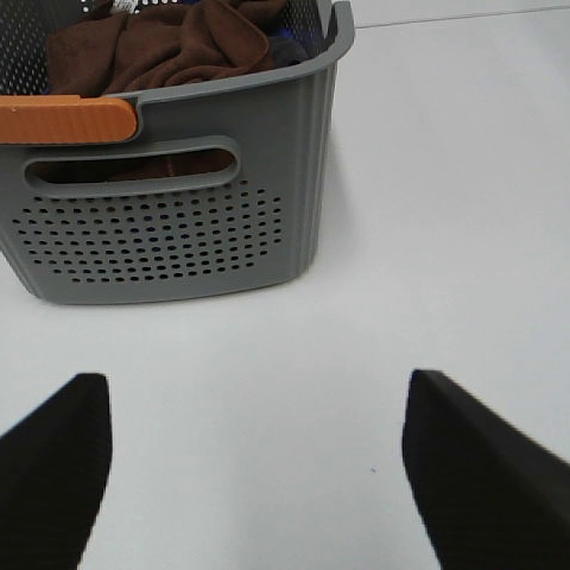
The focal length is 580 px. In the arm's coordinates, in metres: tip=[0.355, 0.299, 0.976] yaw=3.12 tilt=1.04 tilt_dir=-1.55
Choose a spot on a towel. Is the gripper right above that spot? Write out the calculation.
Towel: at (163, 54)
Where the gripper would land: below the image
Error right in the image: about -0.080 m
Error up in the image: about 0.372 m
Image right, in the arm's axes = (cos(yaw), sin(yaw)) = (cos(3.12), sin(3.12)) = (-1.000, 0.022)
Image up, in the arm's axes = (-sin(yaw), cos(yaw)) = (-0.022, -1.000)
Move = error right * image right + error up * image up = -0.080 * (-1.000, 0.022) + 0.372 * (-0.022, -1.000) = (0.072, -0.374) m
Target = tip + move = (0.355, 0.299) + (0.072, -0.374) = (0.427, -0.075) m
Distance to move = sqrt(0.072^2 + (-0.374)^2) = 0.381 m
Lined up (within 0.02 m)? 0.381 >= 0.02, so no
